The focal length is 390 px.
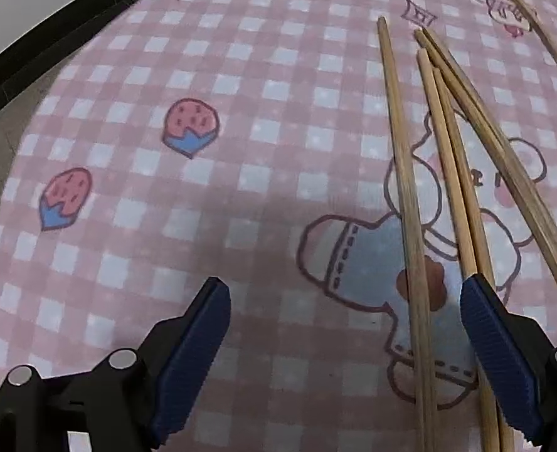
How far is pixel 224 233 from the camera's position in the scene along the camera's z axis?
14.7 cm

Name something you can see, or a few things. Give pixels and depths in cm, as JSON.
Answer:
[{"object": "pink checked tablecloth", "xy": [215, 145], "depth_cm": 16.2}]

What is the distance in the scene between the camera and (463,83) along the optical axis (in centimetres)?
17.3

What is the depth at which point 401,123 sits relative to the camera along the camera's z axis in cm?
16.6

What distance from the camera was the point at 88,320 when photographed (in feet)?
0.44

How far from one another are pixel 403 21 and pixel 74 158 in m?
0.19

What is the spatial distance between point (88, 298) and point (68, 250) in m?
0.02

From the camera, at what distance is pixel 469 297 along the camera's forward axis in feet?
0.35

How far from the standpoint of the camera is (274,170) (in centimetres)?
15.7

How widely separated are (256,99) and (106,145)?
73 mm

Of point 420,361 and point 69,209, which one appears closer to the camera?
point 420,361

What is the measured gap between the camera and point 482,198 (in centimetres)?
15.2

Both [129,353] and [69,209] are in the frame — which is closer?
[129,353]

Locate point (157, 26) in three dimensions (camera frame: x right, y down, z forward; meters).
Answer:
(-0.074, -0.110, 0.194)

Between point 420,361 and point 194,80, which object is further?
point 194,80

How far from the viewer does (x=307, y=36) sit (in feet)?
0.62

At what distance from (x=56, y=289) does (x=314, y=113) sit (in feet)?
0.45

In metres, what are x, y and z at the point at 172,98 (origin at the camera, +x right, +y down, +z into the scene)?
(-0.052, -0.058, 0.173)
